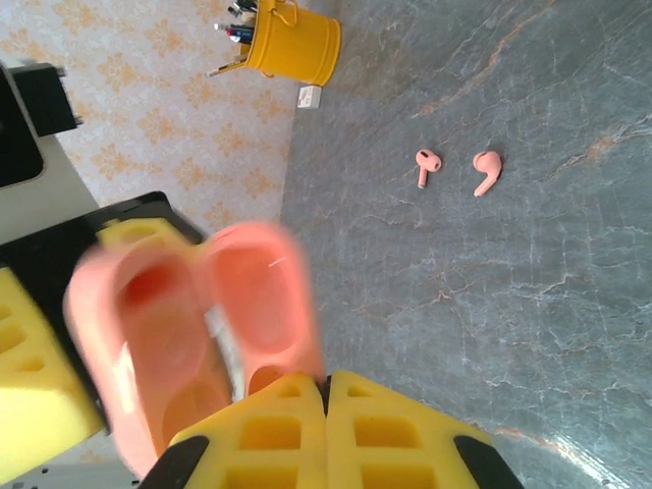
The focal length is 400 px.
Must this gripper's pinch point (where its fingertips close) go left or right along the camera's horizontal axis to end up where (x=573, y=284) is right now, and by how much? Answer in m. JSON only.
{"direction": "right", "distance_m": 0.136}

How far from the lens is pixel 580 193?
22.1 cm

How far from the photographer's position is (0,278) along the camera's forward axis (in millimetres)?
117

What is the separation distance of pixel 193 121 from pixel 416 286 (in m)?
0.531

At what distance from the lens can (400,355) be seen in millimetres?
360

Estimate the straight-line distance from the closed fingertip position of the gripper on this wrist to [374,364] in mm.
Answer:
320

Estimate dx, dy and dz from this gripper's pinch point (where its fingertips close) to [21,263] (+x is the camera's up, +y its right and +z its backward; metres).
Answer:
(0.028, -0.102, -0.036)

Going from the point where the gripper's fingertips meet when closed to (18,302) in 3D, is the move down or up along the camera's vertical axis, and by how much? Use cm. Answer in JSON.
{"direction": "up", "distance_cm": 1.8}

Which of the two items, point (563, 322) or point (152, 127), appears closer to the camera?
point (563, 322)

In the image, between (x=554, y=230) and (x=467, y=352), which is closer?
(x=554, y=230)

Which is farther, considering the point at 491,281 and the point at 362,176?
the point at 362,176

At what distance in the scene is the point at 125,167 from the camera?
0.668m

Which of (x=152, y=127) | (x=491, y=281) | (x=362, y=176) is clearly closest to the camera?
(x=491, y=281)

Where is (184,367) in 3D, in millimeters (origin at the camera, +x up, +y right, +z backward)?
(-29, -33, -90)

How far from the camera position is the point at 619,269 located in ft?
0.654

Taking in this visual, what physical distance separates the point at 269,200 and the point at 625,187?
0.640 metres

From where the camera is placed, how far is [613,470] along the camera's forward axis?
0.640ft

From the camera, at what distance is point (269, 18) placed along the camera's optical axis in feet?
1.596

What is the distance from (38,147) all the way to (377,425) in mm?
146

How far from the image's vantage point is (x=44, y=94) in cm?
14.1

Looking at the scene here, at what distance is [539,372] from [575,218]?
0.093 meters

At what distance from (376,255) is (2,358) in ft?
1.131

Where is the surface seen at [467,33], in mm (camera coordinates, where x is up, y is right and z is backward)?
(165, 108, -313)

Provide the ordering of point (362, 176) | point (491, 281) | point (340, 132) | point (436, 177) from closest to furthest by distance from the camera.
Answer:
1. point (491, 281)
2. point (436, 177)
3. point (362, 176)
4. point (340, 132)

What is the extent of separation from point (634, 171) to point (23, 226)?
0.882 ft

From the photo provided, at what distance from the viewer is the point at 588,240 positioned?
0.215 meters

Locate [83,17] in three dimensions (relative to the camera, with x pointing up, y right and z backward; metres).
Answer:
(0.341, -0.377, -0.603)
